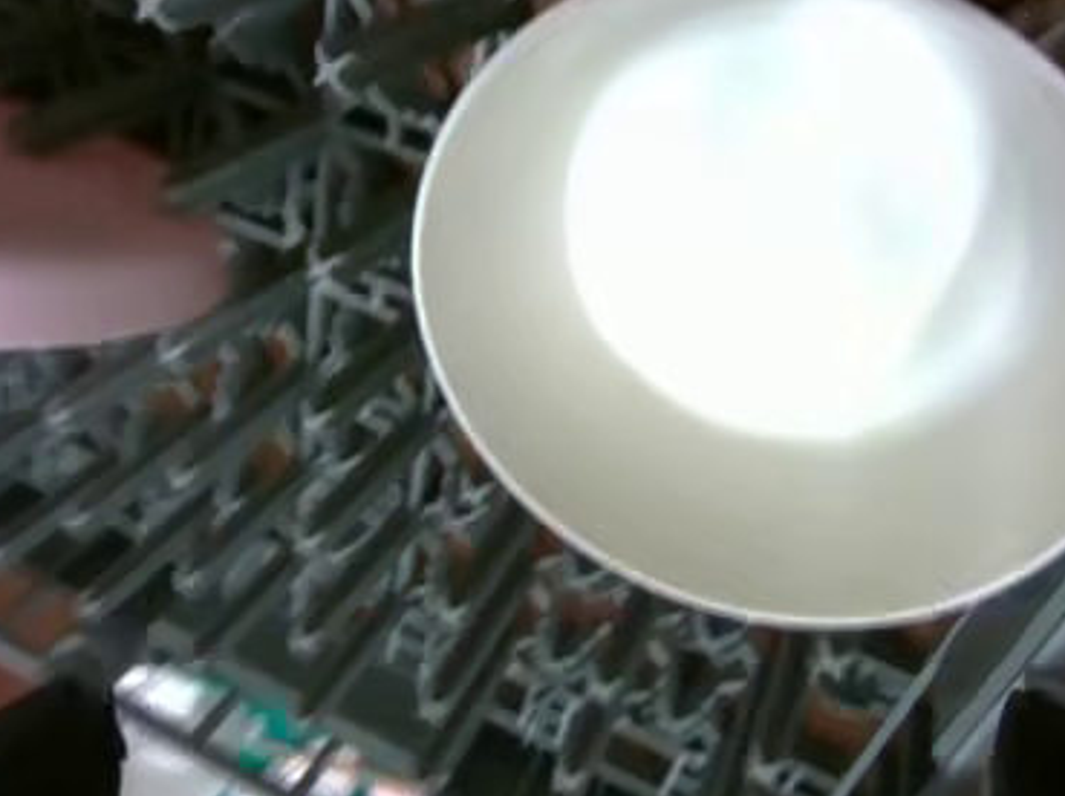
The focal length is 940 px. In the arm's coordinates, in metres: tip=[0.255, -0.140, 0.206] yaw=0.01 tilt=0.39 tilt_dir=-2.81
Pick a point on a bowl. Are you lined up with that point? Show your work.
Bowl: at (798, 284)
Spot straight below the gripper: (774, 279)
Gap right in the image ≈ 0.005 m
Gap up in the image ≈ 0.000 m
Image right, in the arm's axes = (cos(yaw), sin(yaw)) = (cos(0.01), sin(0.01)) = (1.000, 0.010)
Image up, in the arm's axes = (-sin(yaw), cos(yaw)) = (-0.010, 1.000)
Move = gap right × image right + gap up × image up = 0.005 × (1.000, 0.010) + 0.000 × (-0.010, 1.000) = (0.005, 0.000) m
Target = tip + move = (0.255, -0.140) + (0.005, 0.000) = (0.260, -0.140) m
Distance to move = √(0.005² + 0.000²) = 0.005 m
Lined up (within 0.02 m)? 0.005 < 0.02, so yes
